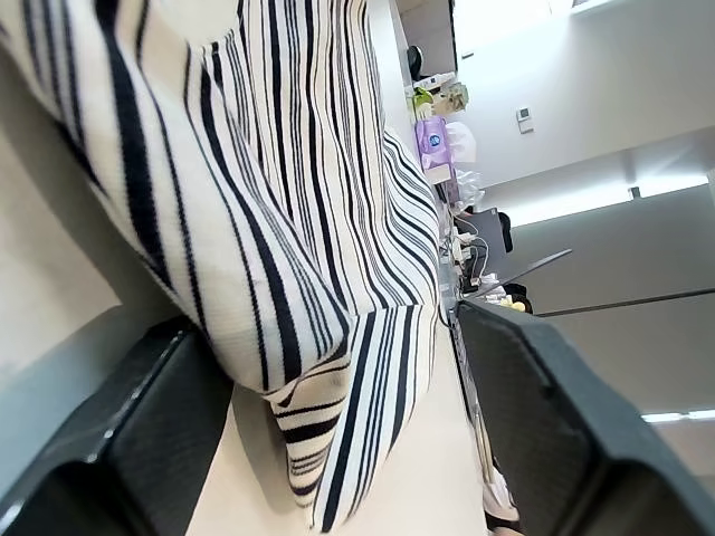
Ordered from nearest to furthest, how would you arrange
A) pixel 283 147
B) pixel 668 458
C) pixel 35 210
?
pixel 668 458, pixel 35 210, pixel 283 147

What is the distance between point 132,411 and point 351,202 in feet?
0.509

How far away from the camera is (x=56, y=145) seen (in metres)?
0.071

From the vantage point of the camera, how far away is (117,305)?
0.073m

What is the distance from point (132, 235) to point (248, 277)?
0.079ft

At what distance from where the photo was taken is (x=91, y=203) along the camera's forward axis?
0.241 ft

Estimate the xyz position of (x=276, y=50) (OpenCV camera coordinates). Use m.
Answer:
(-0.035, -0.104, 0.149)

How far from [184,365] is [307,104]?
143mm

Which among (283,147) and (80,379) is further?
(283,147)

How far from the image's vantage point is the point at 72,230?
70mm

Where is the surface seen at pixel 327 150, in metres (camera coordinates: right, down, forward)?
(-0.015, -0.071, 0.176)

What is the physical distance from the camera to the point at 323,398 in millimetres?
101

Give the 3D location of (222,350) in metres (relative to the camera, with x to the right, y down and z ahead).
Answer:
(-0.029, 0.014, 0.074)

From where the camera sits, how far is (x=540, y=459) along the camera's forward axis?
0.199ft

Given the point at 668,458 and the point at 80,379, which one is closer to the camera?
the point at 668,458

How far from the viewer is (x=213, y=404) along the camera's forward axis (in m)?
0.075

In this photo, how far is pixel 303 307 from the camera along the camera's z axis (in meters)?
0.081

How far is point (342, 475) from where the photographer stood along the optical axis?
117 millimetres

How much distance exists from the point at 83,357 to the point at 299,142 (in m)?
0.121

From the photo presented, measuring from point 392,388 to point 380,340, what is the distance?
0.025 m

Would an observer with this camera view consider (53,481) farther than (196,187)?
No

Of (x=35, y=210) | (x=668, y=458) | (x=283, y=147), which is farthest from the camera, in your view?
(x=283, y=147)

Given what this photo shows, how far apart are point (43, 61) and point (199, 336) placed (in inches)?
2.30
